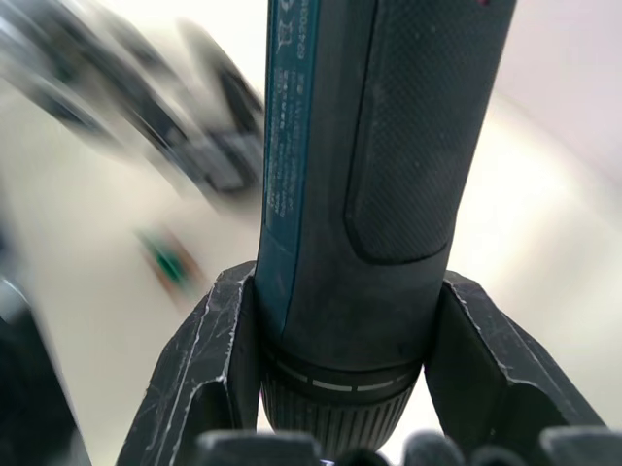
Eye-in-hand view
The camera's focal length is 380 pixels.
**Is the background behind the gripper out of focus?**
Yes, the background is quite blurry.

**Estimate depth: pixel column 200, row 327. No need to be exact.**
~3 in

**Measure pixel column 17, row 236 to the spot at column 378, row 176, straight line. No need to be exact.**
~15 in

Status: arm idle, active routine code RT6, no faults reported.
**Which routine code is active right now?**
Routine code RT6

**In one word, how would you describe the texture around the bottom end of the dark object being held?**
Ridged

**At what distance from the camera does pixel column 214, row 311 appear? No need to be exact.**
~3 in

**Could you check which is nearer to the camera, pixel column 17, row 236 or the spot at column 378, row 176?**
The spot at column 378, row 176

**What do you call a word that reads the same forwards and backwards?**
A word that reads the same both ways is called a palindrome.

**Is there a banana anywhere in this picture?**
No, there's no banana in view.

